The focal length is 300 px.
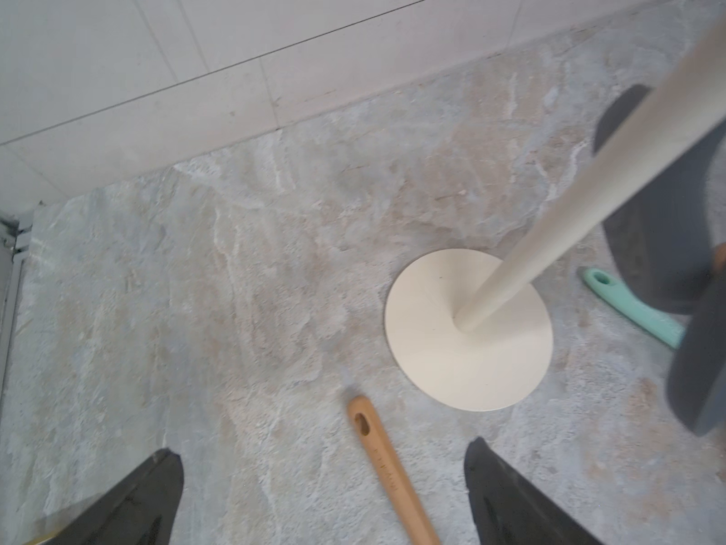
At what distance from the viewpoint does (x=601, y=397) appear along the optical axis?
260 millimetres

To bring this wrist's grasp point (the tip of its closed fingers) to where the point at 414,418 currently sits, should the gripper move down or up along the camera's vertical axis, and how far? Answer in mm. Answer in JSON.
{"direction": "down", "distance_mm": 57}

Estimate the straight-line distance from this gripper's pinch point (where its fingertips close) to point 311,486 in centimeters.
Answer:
17.3

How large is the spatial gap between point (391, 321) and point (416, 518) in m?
0.136

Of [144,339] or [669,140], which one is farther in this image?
[144,339]

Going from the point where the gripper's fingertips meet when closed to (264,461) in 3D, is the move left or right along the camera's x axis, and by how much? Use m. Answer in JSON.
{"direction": "left", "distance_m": 0.069}

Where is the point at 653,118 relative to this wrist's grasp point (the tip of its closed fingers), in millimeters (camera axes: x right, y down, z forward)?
(103, -100, 20)

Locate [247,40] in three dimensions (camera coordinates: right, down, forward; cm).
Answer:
(-12.8, -23.6, 32.8)

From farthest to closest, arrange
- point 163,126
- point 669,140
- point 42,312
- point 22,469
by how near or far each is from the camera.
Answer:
point 163,126, point 42,312, point 22,469, point 669,140

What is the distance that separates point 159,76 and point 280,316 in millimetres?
284

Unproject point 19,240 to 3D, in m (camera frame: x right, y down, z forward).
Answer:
(-0.442, -0.040, 0.340)

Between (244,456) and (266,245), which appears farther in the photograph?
(266,245)

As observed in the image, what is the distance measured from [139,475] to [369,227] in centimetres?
27.9

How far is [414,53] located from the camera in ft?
1.366

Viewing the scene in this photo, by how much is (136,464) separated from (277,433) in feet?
0.408

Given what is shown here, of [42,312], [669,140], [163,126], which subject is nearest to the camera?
[669,140]

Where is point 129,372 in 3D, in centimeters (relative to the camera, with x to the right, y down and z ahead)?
(-22.3, 9.0, 26.3)

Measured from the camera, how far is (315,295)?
295mm

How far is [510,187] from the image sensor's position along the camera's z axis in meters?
0.343

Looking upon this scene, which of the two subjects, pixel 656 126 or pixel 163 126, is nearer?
pixel 656 126

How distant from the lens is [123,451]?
0.235 meters

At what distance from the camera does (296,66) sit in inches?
14.53

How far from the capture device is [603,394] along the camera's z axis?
0.261 metres

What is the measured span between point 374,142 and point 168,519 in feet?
1.209

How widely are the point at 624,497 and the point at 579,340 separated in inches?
4.10

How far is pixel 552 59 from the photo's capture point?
42.0cm

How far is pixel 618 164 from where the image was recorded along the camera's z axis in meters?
0.124
